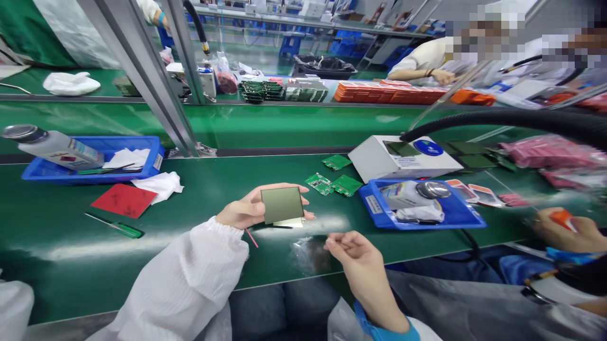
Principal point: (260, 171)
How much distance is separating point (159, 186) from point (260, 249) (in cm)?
26.9

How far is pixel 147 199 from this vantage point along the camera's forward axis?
320mm

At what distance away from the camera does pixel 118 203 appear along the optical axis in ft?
1.00

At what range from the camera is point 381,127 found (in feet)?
4.42

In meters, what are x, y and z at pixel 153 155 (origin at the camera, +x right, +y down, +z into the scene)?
(-0.233, -0.045, 0.329)

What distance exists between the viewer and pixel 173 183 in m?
0.33

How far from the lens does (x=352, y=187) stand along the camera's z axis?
380 millimetres

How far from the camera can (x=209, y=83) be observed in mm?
545

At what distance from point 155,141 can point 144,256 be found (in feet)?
0.98

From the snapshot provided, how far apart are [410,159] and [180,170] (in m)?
0.53

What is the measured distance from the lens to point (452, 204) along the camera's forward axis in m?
0.36

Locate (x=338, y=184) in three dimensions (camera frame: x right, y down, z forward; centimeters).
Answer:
(19.6, 4.8, 38.7)

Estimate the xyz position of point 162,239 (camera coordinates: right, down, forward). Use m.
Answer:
(-0.186, 0.171, 0.285)

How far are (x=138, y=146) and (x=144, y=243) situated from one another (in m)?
0.30

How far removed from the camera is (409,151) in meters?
0.35

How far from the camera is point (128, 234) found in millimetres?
272

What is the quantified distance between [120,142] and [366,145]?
601mm
